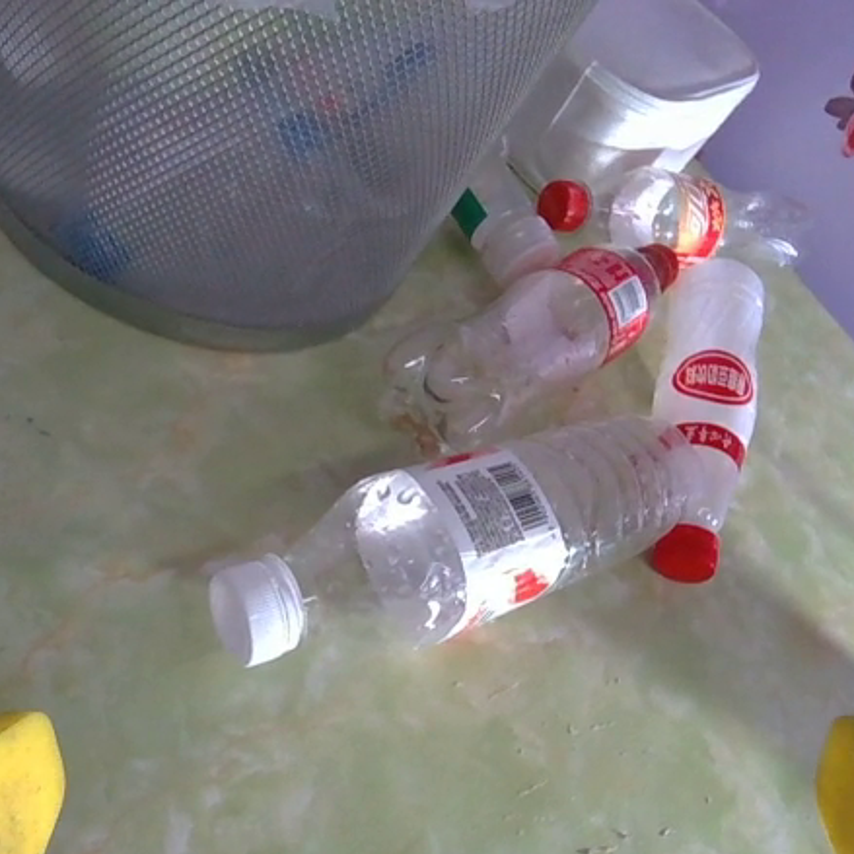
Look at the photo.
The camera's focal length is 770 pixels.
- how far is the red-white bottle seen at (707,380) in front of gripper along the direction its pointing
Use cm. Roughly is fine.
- Projected onto the approach axis, the distance from the fingertips to the red-white bottle seen at (707,380) comes to 31 cm.
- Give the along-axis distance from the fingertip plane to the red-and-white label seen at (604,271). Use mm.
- Only counting the approach direction, the red-and-white label seen at (604,271) is forward of the fingertip plane by 326 mm.
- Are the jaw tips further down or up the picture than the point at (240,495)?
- The jaw tips are further down in the picture.
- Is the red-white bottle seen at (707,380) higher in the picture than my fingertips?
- Yes.
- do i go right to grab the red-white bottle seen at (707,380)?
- yes
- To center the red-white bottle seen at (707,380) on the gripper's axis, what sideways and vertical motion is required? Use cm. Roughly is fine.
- In the gripper frame, pointing the fingers straight at the red-white bottle seen at (707,380) calls for a shift of 14 cm to the right and 9 cm down.
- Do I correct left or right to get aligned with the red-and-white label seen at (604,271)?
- Compared with the jaws, the red-and-white label seen at (604,271) is off to the right.
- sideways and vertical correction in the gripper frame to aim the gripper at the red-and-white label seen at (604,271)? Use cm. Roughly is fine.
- The alignment correction needed for the red-and-white label seen at (604,271) in the gripper frame is 8 cm to the right and 3 cm down.
